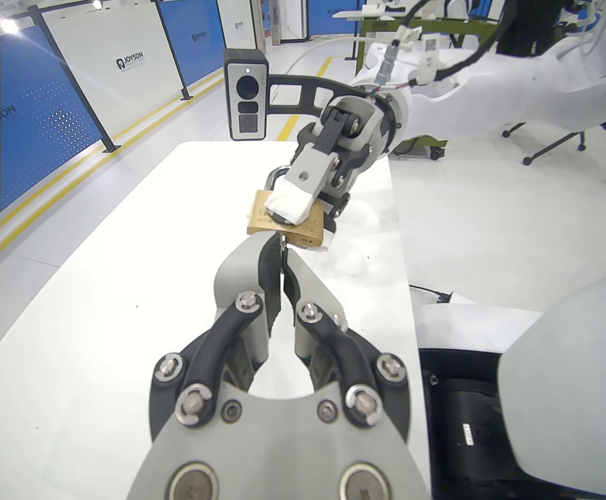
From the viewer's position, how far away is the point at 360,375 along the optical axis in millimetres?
65

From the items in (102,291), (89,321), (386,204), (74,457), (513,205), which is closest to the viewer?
(74,457)

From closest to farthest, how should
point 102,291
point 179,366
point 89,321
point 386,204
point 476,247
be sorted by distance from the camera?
point 179,366 < point 89,321 < point 102,291 < point 386,204 < point 476,247

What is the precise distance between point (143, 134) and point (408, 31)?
9.216 feet

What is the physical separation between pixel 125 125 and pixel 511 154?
3.484m

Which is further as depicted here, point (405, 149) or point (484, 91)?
point (405, 149)

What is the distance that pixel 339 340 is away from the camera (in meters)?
0.076

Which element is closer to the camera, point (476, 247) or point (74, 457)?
point (74, 457)

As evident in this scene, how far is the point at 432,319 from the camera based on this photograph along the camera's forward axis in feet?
1.774

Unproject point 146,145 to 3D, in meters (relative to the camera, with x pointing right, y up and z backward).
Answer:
(-1.338, 1.023, -2.101)

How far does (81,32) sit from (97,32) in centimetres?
15.6

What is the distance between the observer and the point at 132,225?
448mm

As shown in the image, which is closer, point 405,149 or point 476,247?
point 476,247

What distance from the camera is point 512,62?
0.240m

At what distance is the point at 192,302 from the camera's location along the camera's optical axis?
32.7 centimetres

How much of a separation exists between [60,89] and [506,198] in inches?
128.92

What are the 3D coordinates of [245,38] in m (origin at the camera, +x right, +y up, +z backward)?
(-0.739, 3.851, -3.860)

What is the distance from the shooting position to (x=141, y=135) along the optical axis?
7.323 ft

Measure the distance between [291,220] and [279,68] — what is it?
4.589m

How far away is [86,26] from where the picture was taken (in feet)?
5.223

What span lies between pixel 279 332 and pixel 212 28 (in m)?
4.440

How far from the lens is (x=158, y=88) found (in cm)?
245.7

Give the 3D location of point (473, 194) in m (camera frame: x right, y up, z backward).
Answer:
(1.174, 0.367, -1.369)
